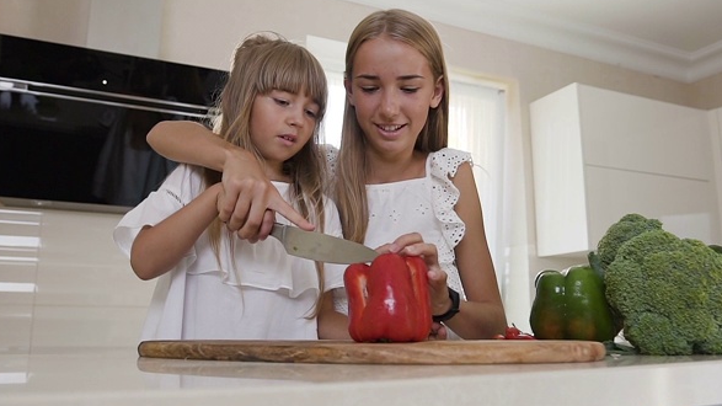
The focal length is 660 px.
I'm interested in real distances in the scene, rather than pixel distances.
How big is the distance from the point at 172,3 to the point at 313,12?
0.60 metres

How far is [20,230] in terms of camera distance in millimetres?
2181

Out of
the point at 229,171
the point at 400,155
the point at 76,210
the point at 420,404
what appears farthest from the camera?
the point at 76,210

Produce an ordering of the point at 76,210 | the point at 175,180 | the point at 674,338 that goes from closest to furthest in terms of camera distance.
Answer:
the point at 674,338
the point at 175,180
the point at 76,210

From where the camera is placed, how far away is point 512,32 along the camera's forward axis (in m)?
3.30

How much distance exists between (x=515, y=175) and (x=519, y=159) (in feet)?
0.27

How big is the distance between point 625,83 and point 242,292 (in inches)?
125

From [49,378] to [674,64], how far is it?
3.99m

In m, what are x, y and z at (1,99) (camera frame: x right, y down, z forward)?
(-1.04, -0.30, 1.92)

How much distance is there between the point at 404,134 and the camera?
3.57 feet

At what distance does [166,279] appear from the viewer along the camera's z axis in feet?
3.36

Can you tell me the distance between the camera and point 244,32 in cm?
270

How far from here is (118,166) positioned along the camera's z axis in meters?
2.05

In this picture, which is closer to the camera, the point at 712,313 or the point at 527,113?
the point at 712,313

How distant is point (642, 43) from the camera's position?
138 inches

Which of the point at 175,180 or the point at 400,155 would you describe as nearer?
the point at 175,180

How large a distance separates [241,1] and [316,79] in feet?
5.95

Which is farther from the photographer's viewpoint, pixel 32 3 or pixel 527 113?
pixel 527 113

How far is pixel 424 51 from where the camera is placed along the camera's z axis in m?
1.11

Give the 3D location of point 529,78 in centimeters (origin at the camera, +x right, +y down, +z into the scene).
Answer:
(85, -63, 333)

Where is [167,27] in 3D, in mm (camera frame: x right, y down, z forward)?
(-743, -675, 2544)

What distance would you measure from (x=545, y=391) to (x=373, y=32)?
2.74 ft

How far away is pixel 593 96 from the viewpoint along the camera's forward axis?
10.0 ft
